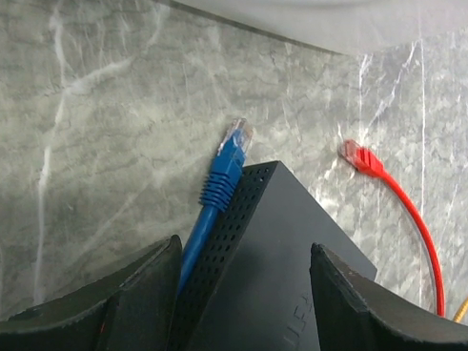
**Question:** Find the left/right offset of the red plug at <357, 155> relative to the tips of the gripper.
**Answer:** 7.1cm to the right

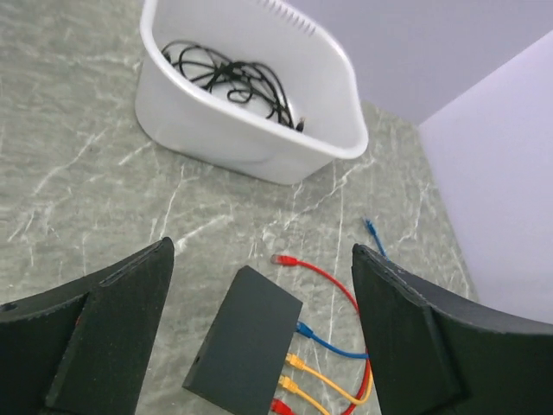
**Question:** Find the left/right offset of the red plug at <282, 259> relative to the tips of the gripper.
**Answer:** 1.5cm to the right

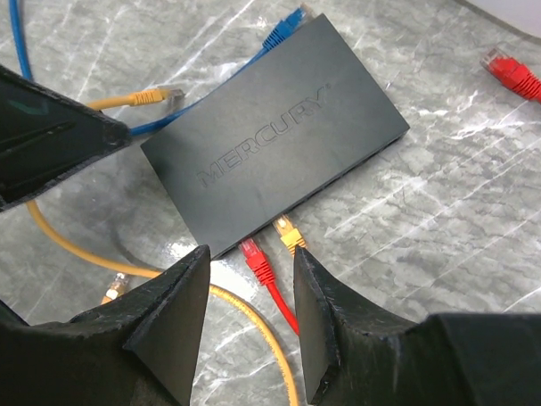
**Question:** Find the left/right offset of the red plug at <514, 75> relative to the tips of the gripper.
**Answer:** 16.8cm to the right

